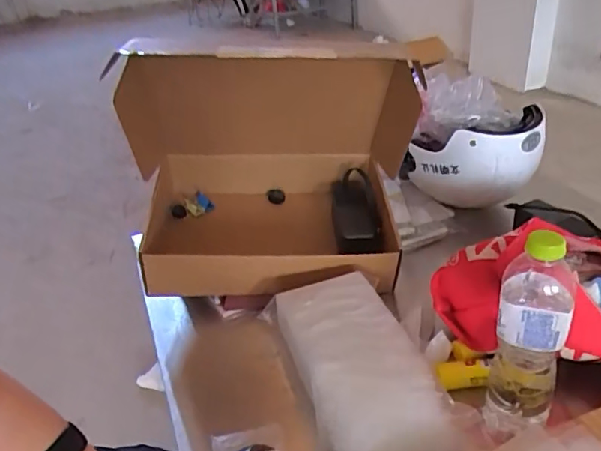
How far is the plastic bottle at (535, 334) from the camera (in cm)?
53.3
